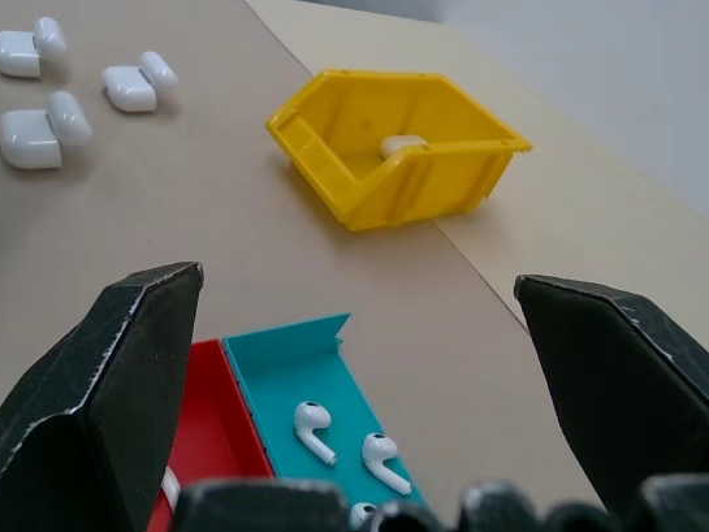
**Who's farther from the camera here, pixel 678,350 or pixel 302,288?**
pixel 302,288

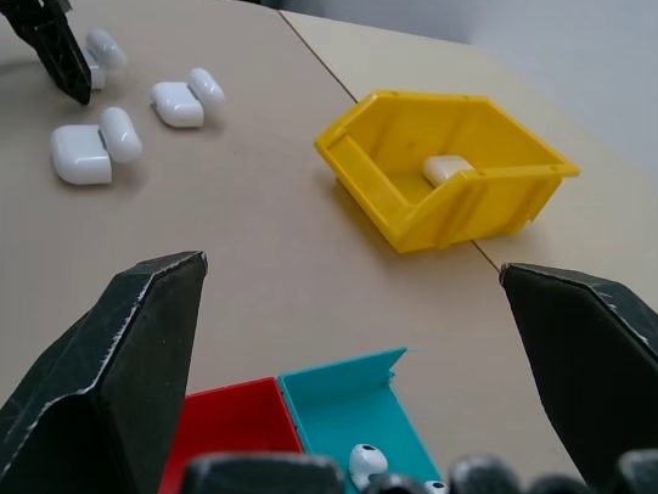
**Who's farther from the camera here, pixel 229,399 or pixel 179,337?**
pixel 229,399

